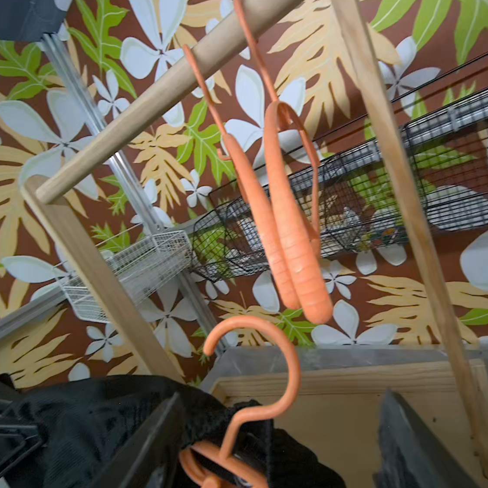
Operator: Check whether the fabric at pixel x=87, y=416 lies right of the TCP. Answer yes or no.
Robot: no
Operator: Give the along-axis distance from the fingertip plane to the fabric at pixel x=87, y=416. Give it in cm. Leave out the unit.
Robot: 6.7
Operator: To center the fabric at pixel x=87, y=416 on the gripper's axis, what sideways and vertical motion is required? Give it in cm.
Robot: 13.1 left; 9.7 down
